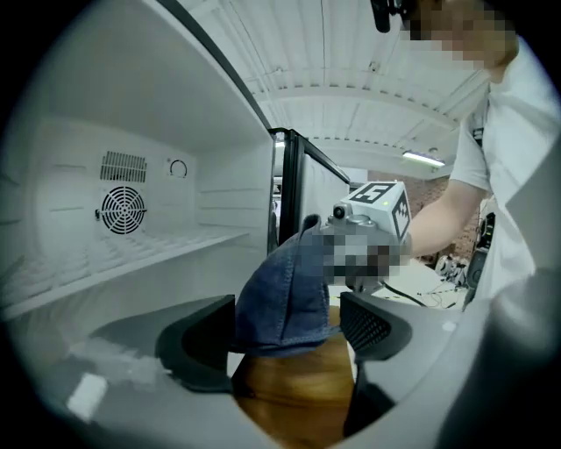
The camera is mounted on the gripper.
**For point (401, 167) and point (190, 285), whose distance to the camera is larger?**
point (401, 167)

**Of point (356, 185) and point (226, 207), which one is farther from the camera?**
point (356, 185)

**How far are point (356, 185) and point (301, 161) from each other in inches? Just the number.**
135.8

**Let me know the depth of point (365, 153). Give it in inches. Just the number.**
108.8

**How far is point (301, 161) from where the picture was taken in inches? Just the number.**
10.4

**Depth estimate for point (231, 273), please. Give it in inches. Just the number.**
11.8

